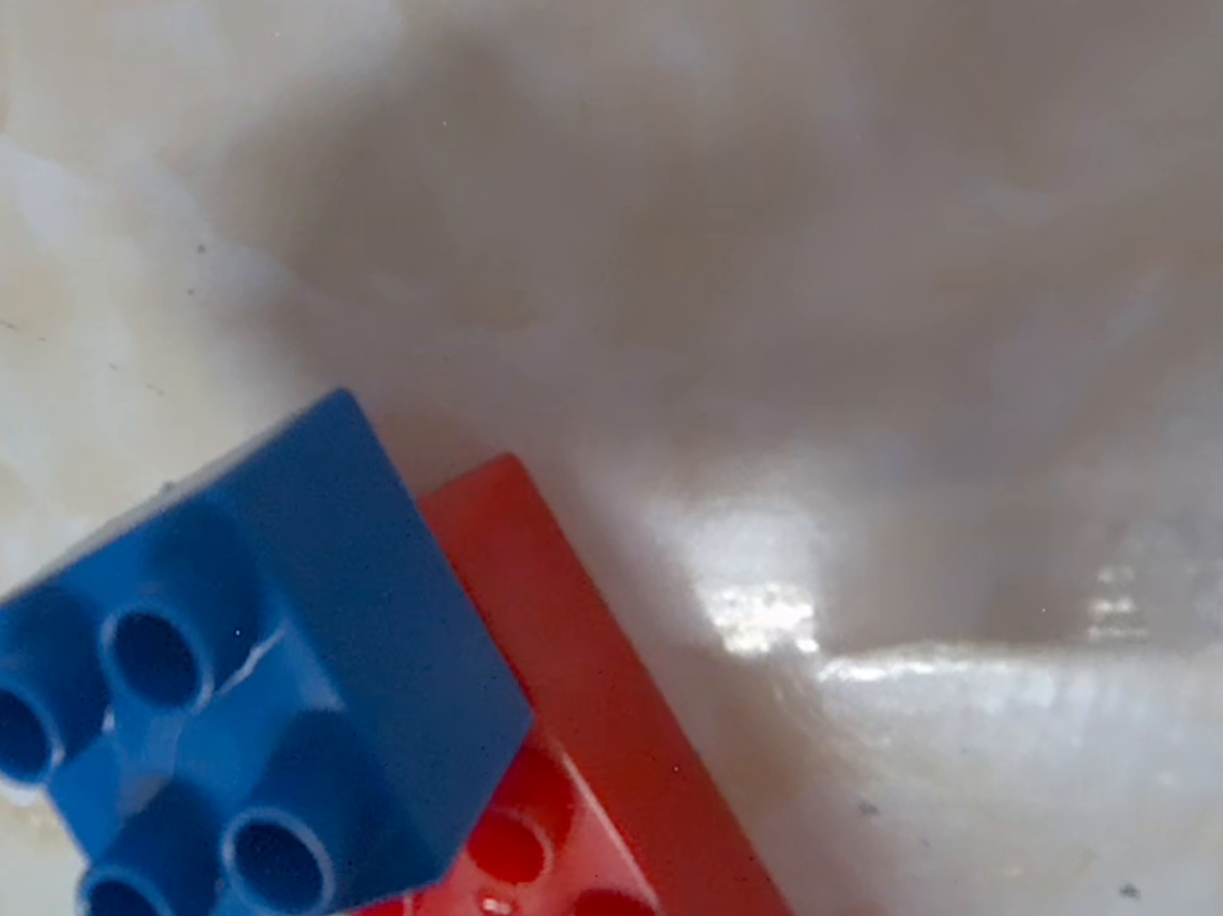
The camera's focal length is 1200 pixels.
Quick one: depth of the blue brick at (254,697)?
I'd estimate 9.0 centimetres.

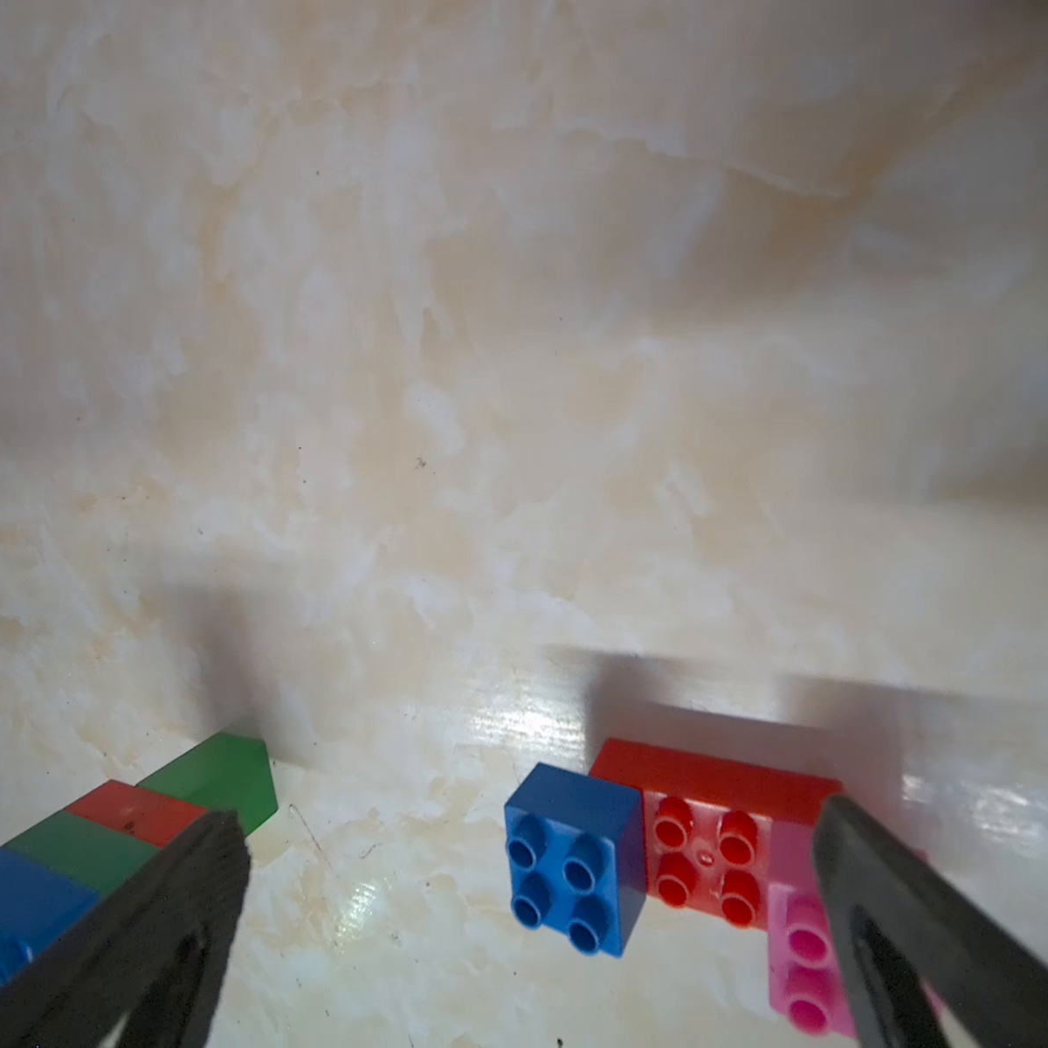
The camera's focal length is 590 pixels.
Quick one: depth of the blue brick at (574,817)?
I'd estimate 15.1 centimetres.

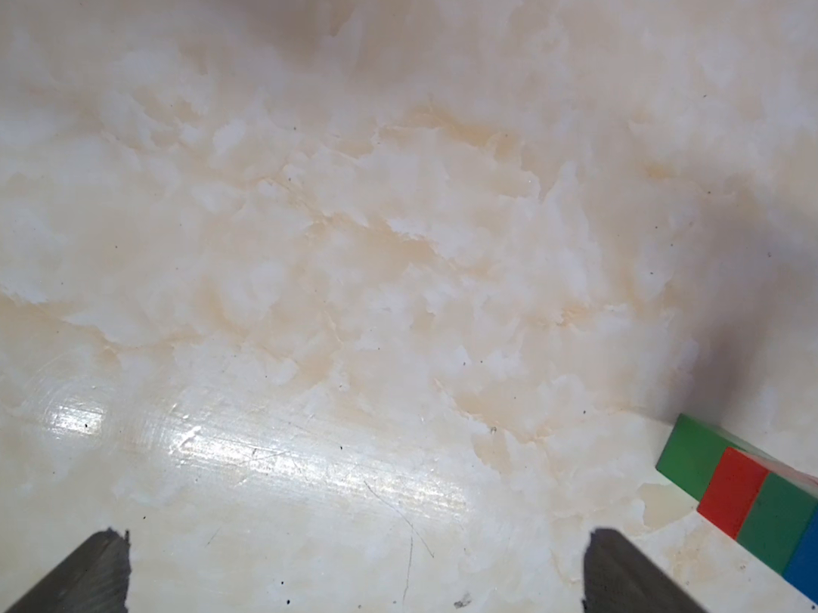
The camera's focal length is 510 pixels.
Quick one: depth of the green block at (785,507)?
I'd estimate 19.9 centimetres.

